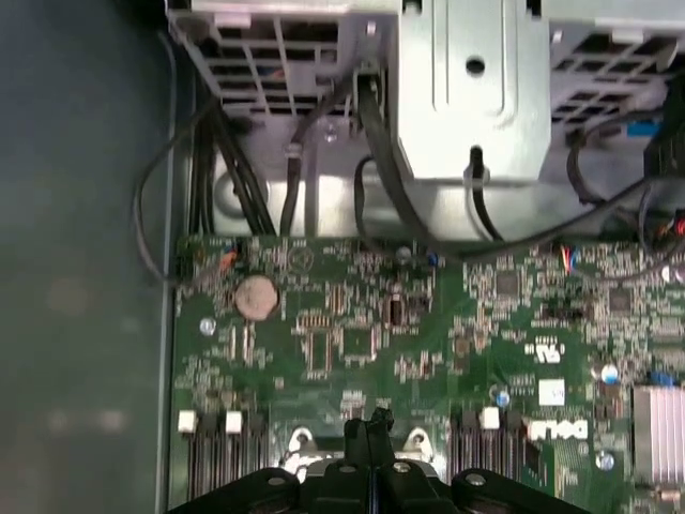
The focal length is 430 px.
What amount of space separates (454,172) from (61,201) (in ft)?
0.384

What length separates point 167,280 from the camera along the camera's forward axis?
0.594ft

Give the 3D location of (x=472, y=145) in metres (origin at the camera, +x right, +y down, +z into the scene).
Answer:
(0.041, -0.036, 0.130)

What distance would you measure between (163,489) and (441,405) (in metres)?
0.138

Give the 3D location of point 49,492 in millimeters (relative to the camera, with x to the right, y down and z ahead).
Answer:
(-83, 65, 119)

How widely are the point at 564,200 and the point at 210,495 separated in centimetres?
22.0

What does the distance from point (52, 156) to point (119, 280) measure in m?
0.054

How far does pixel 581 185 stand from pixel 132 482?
238 mm

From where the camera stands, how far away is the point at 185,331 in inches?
8.07

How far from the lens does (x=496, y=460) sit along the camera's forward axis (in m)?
0.203

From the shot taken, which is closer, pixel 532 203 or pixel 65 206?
pixel 65 206

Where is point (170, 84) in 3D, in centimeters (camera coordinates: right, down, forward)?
(-8.1, -8.5, 20.0)

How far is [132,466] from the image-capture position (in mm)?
169

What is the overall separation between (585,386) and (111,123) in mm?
241

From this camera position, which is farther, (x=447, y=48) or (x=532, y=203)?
(x=532, y=203)

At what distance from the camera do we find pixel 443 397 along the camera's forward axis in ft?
0.682

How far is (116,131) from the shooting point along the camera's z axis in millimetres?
153

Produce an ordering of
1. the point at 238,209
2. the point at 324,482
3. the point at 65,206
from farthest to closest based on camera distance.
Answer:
the point at 238,209
the point at 65,206
the point at 324,482

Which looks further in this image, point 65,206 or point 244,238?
point 244,238

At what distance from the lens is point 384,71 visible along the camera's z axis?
0.492 ft

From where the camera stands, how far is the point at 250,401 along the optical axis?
0.670ft

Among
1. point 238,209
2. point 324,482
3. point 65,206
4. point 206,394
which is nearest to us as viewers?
point 324,482

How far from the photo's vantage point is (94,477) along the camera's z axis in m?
0.142
